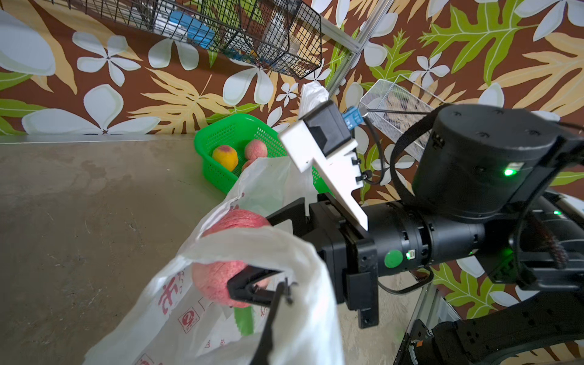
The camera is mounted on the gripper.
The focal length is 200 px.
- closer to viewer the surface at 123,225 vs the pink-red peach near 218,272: The pink-red peach near 218,272
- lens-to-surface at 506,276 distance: 15.5 centimeters
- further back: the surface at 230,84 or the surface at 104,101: The surface at 230,84
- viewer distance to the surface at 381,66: 74.0 centimeters
